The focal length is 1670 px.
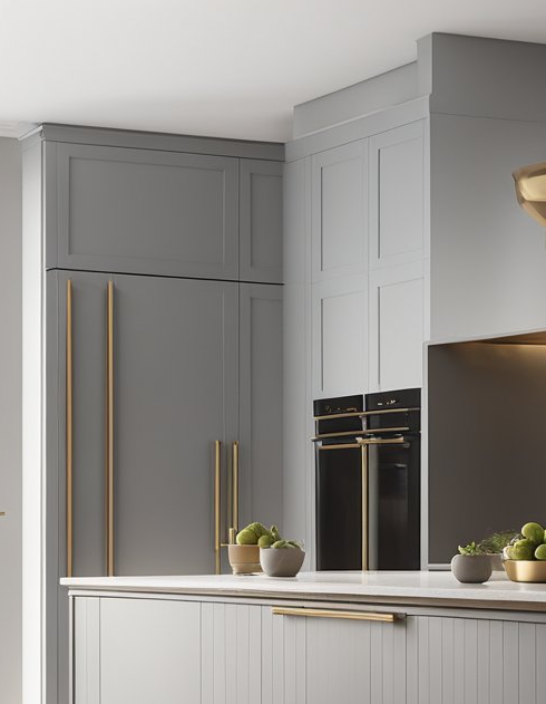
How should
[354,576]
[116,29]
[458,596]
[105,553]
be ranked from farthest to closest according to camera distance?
1. [105,553]
2. [116,29]
3. [354,576]
4. [458,596]

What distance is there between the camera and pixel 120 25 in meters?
6.17

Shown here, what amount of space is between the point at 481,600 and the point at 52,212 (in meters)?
4.13

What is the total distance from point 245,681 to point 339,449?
9.28ft

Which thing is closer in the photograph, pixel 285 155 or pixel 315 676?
pixel 315 676

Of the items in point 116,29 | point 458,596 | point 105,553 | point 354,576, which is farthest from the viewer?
point 105,553

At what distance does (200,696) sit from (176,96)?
3.27 meters

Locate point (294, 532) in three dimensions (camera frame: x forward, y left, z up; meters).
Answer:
(7.67, -0.10, -0.83)

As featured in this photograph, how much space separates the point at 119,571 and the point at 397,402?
5.02 feet

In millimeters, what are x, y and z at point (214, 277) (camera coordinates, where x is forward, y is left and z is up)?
(7733, 270, 344)

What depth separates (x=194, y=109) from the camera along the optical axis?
7374 millimetres

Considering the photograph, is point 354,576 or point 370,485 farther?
point 370,485

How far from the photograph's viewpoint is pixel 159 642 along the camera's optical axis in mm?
4766

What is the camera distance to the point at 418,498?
21.6ft

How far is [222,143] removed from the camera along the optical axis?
7821mm

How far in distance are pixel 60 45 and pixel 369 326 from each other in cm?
173

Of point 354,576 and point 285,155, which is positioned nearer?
point 354,576

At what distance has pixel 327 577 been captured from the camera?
16.0ft

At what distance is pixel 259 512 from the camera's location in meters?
7.77

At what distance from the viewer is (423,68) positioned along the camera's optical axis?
20.8 feet

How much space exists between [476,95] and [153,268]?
6.24 feet

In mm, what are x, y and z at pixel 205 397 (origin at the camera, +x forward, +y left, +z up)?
(7683, 311, -211)

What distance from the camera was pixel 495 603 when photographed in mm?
3725
